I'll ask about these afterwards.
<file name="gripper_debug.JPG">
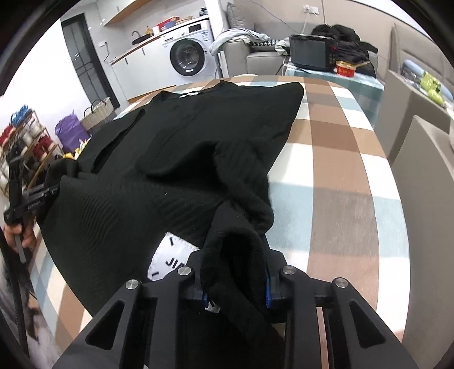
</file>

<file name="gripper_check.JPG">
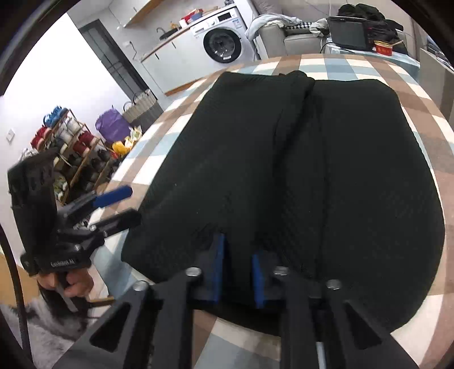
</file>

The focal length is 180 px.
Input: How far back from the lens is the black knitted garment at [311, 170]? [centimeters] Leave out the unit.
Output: 14.1
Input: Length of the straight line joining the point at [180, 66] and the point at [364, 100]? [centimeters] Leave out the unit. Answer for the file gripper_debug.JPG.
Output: 204.6
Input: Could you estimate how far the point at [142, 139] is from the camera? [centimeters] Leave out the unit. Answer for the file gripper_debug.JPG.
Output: 26.0
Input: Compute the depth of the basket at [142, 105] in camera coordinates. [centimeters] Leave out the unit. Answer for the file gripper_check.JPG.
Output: 134.5
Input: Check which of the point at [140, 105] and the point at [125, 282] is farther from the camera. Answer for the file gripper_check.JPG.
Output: point at [140, 105]
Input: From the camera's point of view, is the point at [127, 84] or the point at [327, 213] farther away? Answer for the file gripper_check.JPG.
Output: point at [127, 84]
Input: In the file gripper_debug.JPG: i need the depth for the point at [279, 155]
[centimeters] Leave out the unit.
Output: 20.2
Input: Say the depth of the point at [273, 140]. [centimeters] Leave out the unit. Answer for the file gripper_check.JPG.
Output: 16.0
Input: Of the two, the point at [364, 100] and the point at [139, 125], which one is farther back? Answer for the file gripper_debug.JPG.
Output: point at [364, 100]
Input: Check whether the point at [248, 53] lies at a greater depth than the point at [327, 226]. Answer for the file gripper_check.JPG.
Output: yes
